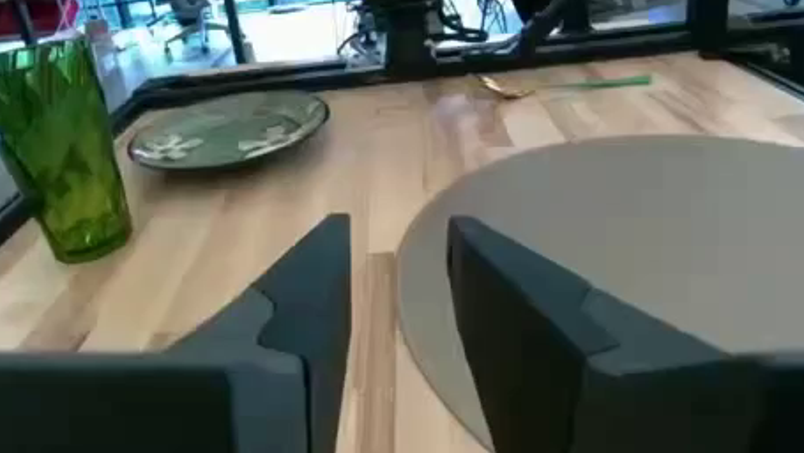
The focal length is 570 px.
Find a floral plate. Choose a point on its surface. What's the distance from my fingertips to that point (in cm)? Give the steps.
Where the fingertips would meet: at (409, 245), depth: about 11.0 cm
Floral plate: at (223, 131), depth: about 65.1 cm
Ahead = object depth - fingertip depth = 65.1 - 11.0 = 54.1 cm
Right of the fingertips: about -16.1 cm
Down from the fingertips: about -3.4 cm
Straight-line distance = sqrt(ahead^2 + right^2 + down^2) = sqrt(54.1^2 + (-16.1)^2 + (-3.4)^2) = 56.5 cm
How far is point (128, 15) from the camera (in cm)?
430.1
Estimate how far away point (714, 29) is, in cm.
68.4
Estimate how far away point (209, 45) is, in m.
3.862
